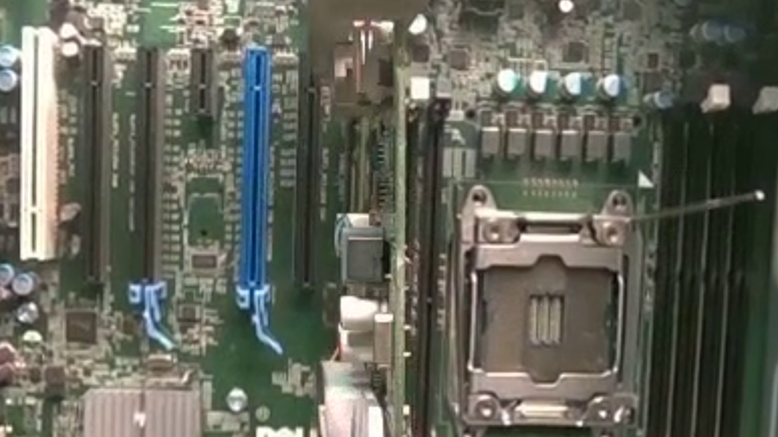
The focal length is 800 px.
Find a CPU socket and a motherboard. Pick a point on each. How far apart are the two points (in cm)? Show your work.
CPU socket: pixel (543, 327), depth ≈ 31.3 cm
Motherboard: pixel (188, 202), depth ≈ 30.9 cm
Offset across the image ≈ 14.8 cm
Depth offset = 31.3 - 30.9 = 0.4 cm
Distance = sqrt(offset across the image^2 + depth offset^2) = sqrt(14.8^2 + 0.4^2) = 14.8 cm
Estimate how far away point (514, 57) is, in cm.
30.9
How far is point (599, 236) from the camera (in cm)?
31.0
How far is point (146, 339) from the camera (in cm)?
31.1
